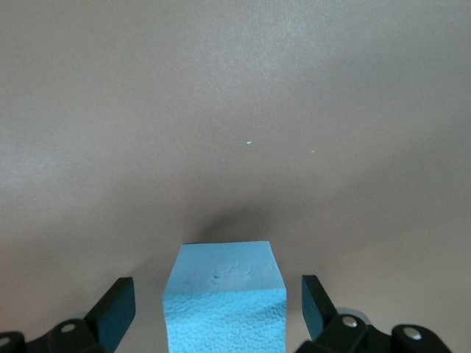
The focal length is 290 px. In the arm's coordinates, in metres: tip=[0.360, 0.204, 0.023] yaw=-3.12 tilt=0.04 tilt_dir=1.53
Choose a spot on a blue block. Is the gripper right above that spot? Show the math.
Blue block: at (224, 294)
Spot straight below the gripper: (218, 281)
Offset right in the image ≈ 0.004 m
Offset up in the image ≈ 0.008 m (measured in the arm's xy plane; from this camera angle, the point appears below the landing spot)
Image right, in the arm's axes = (cos(yaw), sin(yaw)) = (cos(-3.12), sin(-3.12)) = (-1.000, -0.022)
Image up, in the arm's axes = (-sin(yaw), cos(yaw)) = (0.022, -1.000)
Move = offset right · image right + offset up · image up = 0.004 · (-1.000, -0.022) + 0.008 · (0.022, -1.000) = (-0.004, -0.008) m
New position = tip + move = (0.360, 0.204) + (-0.004, -0.008) = (0.356, 0.196) m
Distance to move = √((-0.004)² + (-0.008)²) = 0.009 m
Lined up (within 0.02 m)? 0.009 < 0.02, so yes
